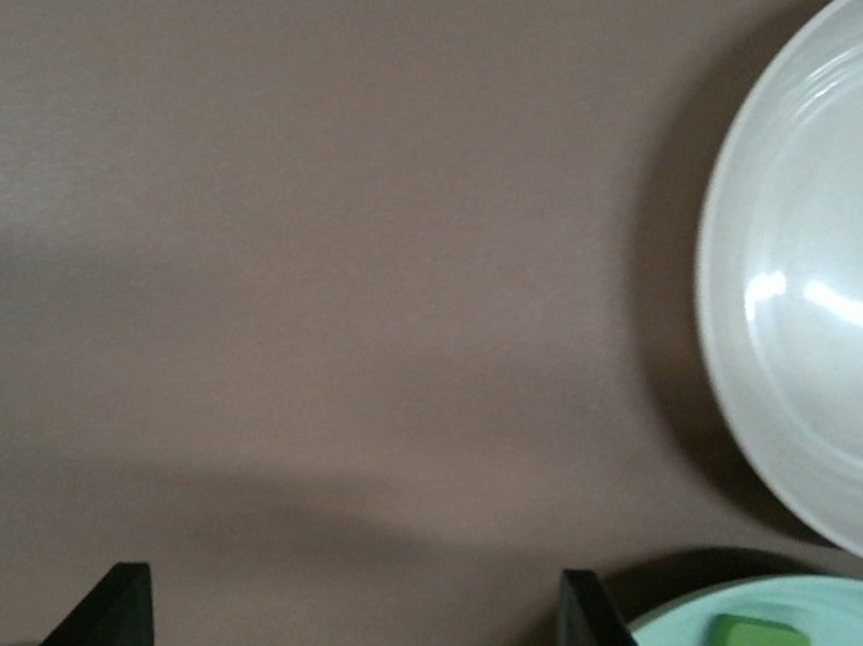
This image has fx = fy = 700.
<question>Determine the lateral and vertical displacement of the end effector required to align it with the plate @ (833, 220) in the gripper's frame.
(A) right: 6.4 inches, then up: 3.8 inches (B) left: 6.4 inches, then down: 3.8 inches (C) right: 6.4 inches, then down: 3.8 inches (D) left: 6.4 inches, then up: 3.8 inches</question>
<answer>A</answer>
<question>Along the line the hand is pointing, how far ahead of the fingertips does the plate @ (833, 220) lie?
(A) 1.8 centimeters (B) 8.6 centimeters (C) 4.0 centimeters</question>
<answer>B</answer>
